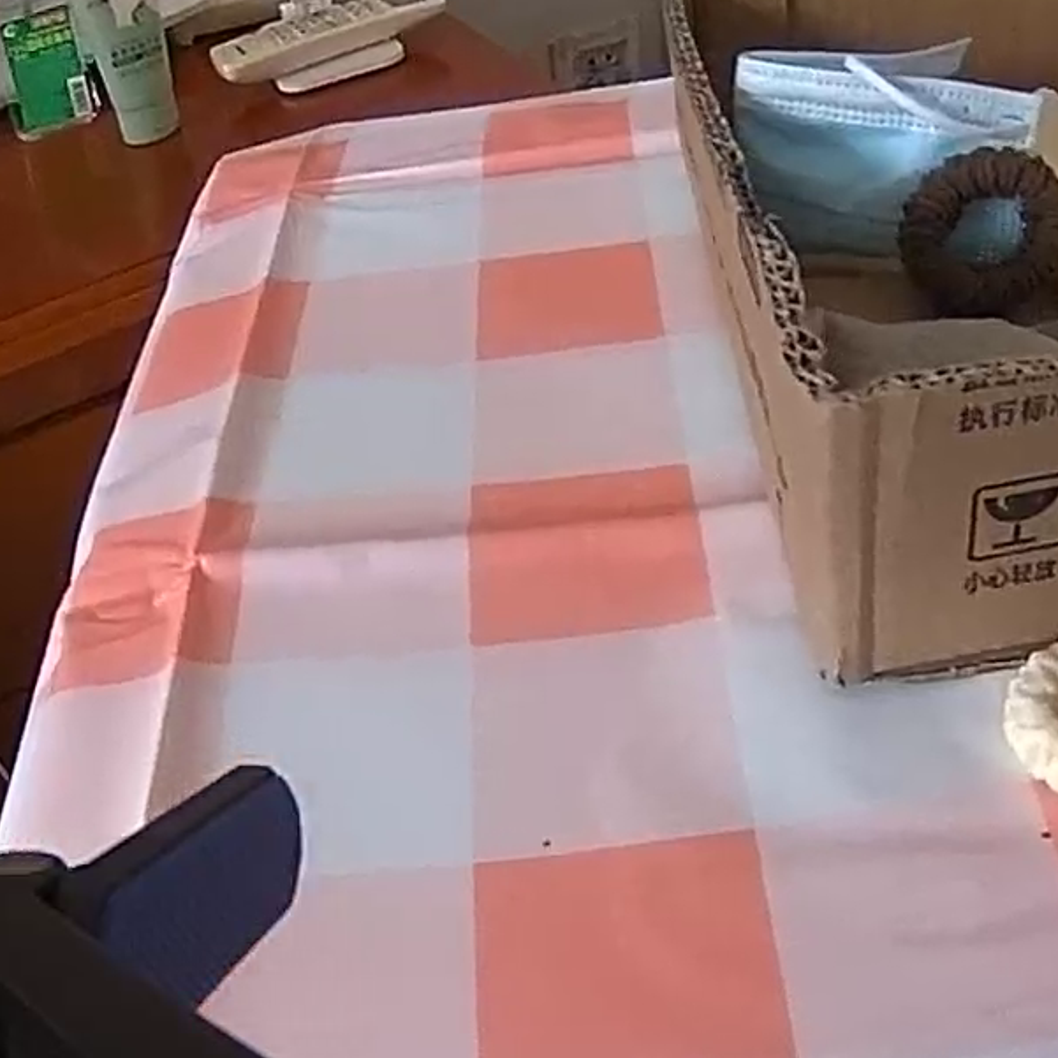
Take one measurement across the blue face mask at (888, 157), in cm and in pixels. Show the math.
Actual span ~ 5.4 cm
Edge pixels: (885, 59), (892, 256)
Span in pixels = sqrt((892 - 885)**2 + (256 - 59)**2) = 197 px
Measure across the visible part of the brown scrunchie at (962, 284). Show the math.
Actual span ~ 4.2 cm
Edge pixels: (944, 165), (1033, 298)
Span in pixels = sqrt((1033 - 944)**2 + (298 - 165)**2) = 160 px
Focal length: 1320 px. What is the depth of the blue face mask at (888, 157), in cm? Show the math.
Distance from the camera = focal length * actual span / span in pixels = 1320 * 5.4 / 197 = 36.2 cm
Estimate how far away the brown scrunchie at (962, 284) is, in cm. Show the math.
Distance from the camera = focal length * actual span / span in pixels = 1320 * 4.2 / 160 = 34.6 cm
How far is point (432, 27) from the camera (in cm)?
74.4
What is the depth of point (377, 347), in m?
0.379
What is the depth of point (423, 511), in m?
0.322
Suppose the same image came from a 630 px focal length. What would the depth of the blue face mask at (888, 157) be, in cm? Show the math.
Distance from the camera = focal length * actual span / span in pixels = 630 * 5.4 / 197 = 17.3 cm
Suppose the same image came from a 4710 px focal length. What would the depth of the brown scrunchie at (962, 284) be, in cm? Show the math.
Distance from the camera = focal length * actual span / span in pixels = 4710 * 4.2 / 160 = 123.6 cm
